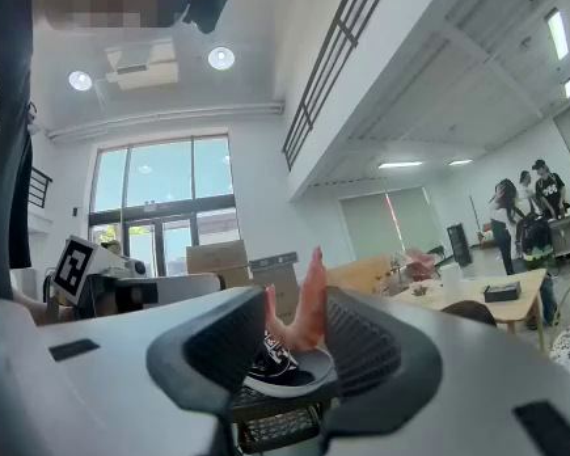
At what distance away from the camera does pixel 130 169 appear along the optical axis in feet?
12.112

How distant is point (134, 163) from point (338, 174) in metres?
4.631

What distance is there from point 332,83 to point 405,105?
98.3 cm

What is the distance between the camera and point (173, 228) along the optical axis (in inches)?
150.80

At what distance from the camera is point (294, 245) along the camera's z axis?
4078 mm

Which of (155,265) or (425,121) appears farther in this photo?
(155,265)

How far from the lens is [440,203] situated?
190.17 inches

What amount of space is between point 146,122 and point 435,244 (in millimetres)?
8085

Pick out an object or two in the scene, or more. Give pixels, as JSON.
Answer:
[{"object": "pink shrimp", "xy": [305, 300]}]

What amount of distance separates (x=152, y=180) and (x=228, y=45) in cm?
319.7

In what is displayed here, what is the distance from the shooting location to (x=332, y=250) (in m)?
4.217

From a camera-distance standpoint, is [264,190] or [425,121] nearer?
[425,121]

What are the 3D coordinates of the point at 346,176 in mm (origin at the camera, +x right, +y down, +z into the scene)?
(1377, -1134, 4121)

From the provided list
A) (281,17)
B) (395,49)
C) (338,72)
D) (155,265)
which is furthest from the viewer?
(155,265)

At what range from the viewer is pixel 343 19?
4.493 ft

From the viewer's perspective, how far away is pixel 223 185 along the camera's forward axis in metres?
4.165

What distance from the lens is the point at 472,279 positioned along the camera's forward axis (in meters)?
1.383

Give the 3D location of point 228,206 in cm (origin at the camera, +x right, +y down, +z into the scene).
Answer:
(-121.7, -44.5, 414.5)
